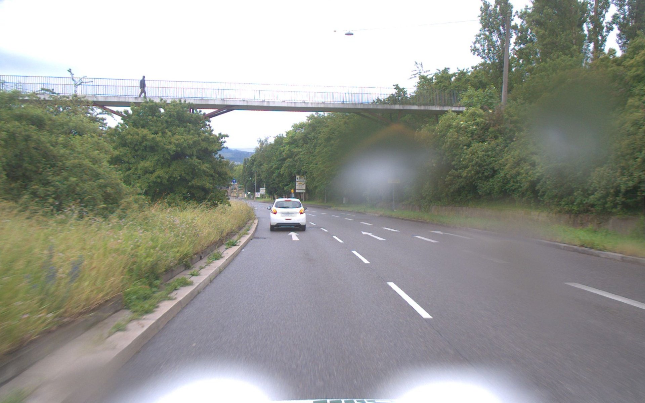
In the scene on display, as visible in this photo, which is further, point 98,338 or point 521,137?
point 521,137

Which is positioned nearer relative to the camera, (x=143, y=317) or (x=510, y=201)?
(x=143, y=317)

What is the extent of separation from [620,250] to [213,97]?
102 ft

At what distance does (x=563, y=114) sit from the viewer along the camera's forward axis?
25709 mm

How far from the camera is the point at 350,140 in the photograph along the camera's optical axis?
70008 millimetres

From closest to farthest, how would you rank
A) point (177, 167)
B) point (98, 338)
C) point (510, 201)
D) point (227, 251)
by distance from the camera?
point (98, 338) < point (227, 251) < point (177, 167) < point (510, 201)

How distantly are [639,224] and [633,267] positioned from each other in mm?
5015

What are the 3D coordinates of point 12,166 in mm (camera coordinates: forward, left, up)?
(10951, 6363, 617)

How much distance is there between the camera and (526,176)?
23.3 m

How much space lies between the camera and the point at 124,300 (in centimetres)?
660

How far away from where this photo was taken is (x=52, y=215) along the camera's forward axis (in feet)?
35.3

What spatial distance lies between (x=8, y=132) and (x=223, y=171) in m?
12.5

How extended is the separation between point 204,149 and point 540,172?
13.5 metres

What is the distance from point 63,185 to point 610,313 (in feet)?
33.1

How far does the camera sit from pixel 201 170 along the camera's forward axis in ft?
69.8

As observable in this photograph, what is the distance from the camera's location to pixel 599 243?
15061 millimetres

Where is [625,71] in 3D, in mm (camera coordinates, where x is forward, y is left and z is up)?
(23647, -12987, 5272)

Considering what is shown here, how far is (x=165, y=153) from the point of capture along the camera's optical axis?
20541mm

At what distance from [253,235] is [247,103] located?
20.7 m

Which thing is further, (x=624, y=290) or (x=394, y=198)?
(x=394, y=198)

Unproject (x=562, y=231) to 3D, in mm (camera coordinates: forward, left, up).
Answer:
(17985, -7798, -1045)

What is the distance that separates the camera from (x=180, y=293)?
316 inches

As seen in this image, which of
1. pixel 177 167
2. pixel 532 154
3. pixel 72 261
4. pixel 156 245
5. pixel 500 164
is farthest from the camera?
pixel 500 164
